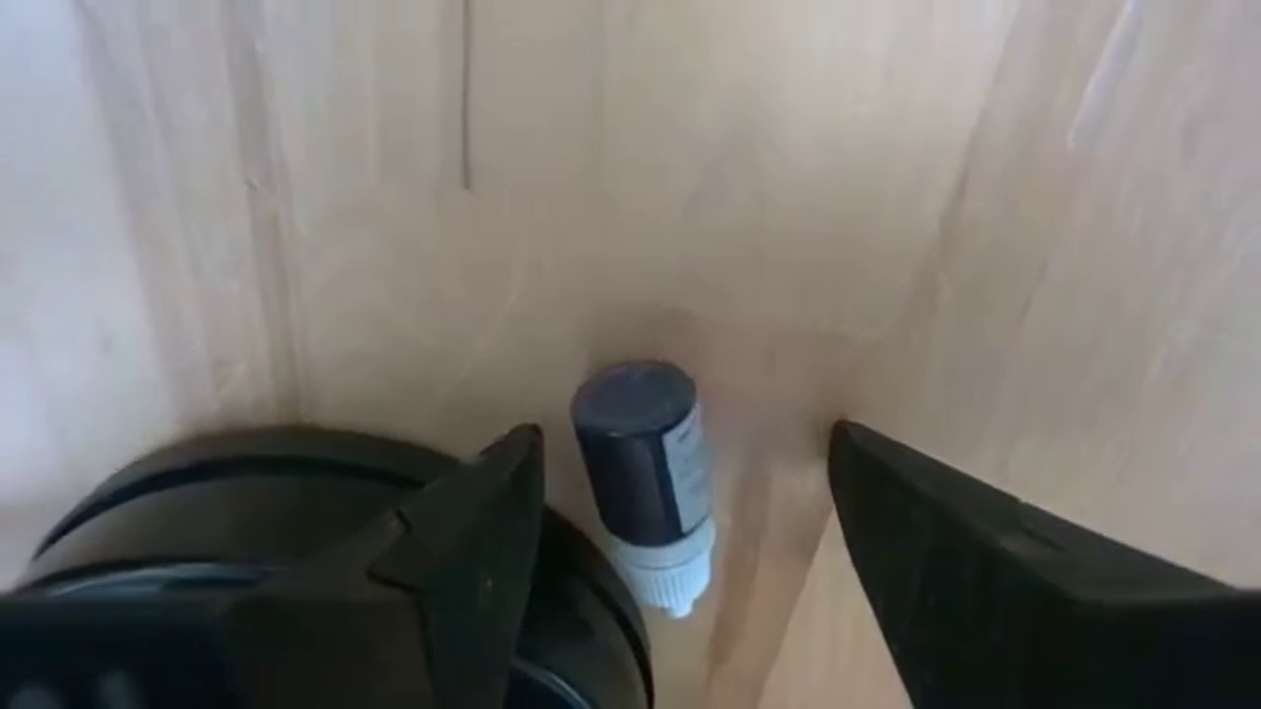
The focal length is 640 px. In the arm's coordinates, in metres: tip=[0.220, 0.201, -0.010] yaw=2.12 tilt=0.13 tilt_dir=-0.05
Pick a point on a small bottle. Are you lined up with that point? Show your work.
Small bottle: at (637, 406)
Where the gripper would land: (689, 457)
Gap right in the picture ≈ -0.008 m
Gap up in the picture ≈ 0.017 m
Picture right, in the arm's axes = (cos(yaw), sin(yaw)) = (cos(2.12), sin(2.12)) = (-0.522, 0.853)
Picture up, in the arm's axes = (-sin(yaw), cos(yaw)) = (-0.853, -0.522)
Move = gap right * picture right + gap up * picture up = -0.008 * (-0.522, 0.853) + 0.017 * (-0.853, -0.522) = (-0.010, -0.016) m
New position = tip + move = (0.220, 0.201) + (-0.010, -0.016) = (0.210, 0.185) m
Length of the move = sqrt((-0.010)^2 + (-0.016)^2) = 0.019 m
Lined up (within 0.02 m)? 0.019 < 0.02, so yes
